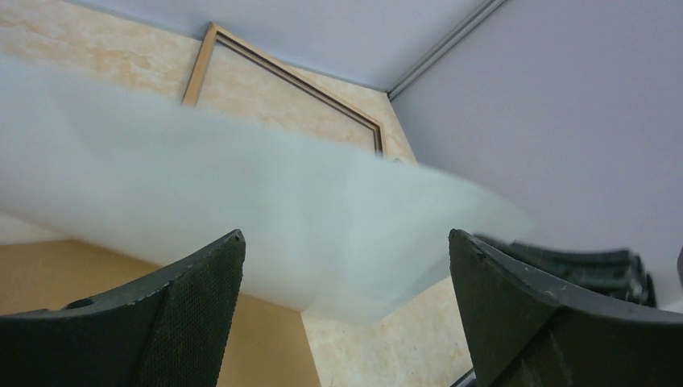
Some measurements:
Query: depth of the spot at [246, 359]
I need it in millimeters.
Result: ~416 mm
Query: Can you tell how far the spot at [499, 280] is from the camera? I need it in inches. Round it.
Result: ~4 in
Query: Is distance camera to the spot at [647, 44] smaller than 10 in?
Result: No
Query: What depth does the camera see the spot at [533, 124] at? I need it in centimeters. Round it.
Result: ~79 cm
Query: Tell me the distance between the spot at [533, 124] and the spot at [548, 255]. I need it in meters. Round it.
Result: ~0.59 m
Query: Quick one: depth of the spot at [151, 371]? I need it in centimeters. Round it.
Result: ~8 cm
